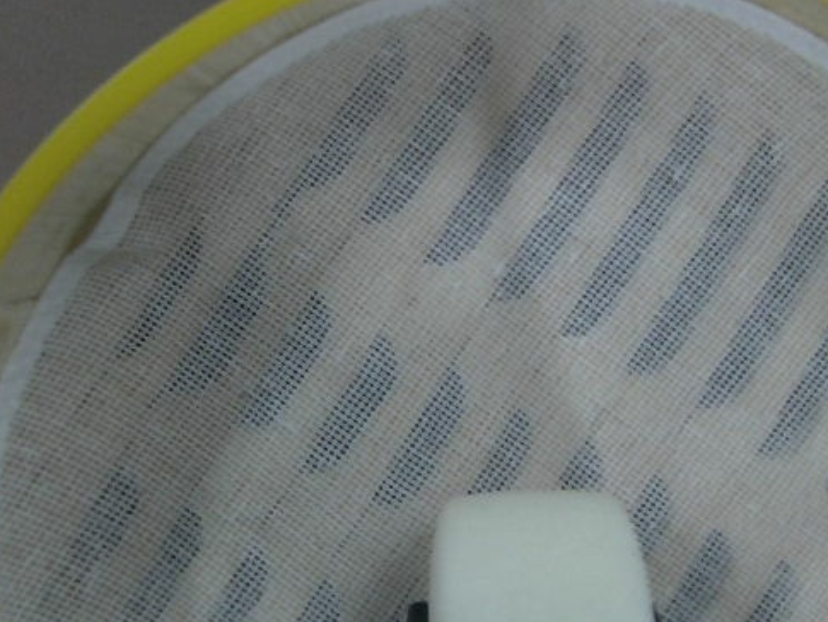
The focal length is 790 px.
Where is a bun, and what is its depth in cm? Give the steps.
Position in the image: (536, 559)
Edges: (432, 558), (642, 558)
Apparent span = 642 - 432 = 210 px
Real span ≈ 3.4 cm
Distance from the camera = focal length × real span / apparent span = 790 × 3.4 / 210 = 12.8 cm
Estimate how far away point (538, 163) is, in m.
0.17
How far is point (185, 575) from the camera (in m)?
0.16
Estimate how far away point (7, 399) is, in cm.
15.3
